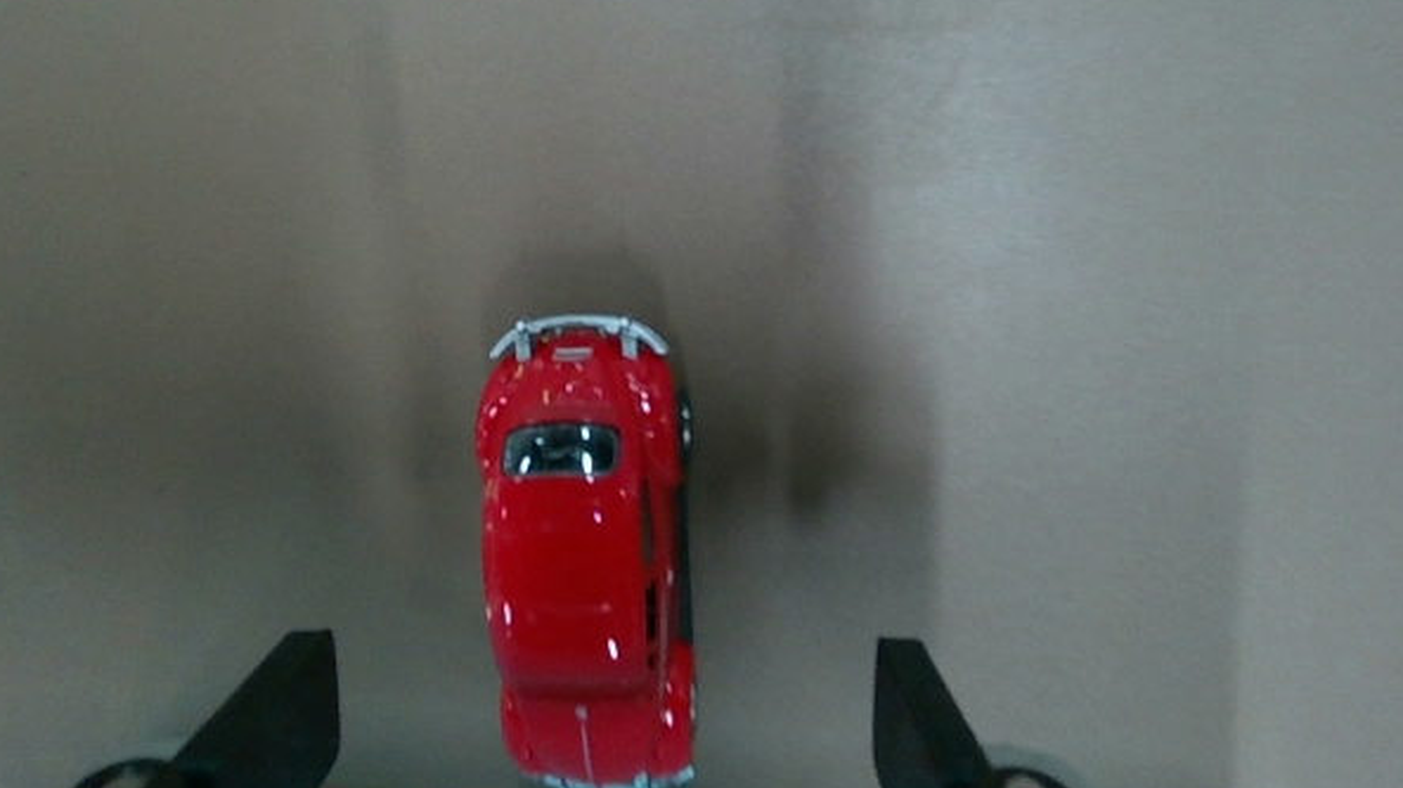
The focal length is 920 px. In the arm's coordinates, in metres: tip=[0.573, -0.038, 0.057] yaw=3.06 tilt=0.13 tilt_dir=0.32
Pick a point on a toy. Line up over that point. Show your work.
Toy: at (583, 424)
Where the gripper would land: (632, 608)
Error right in the image ≈ -0.010 m
Error up in the image ≈ 0.036 m
Image right, in the arm's axes = (cos(yaw), sin(yaw)) = (cos(3.06), sin(3.06)) = (-0.997, 0.082)
Image up, in the arm's axes = (-sin(yaw), cos(yaw)) = (-0.082, -0.997)
Move = error right × image right + error up × image up = -0.010 × (-0.997, 0.082) + 0.036 × (-0.082, -0.997) = (0.007, -0.037) m
New position = tip + move = (0.573, -0.038) + (0.007, -0.037) = (0.580, -0.075) m
Length of the move = √(0.007² + (-0.037)²) = 0.038 m
Lined up to begin with (within 0.02 m)? 0.038 ≥ 0.02, so no
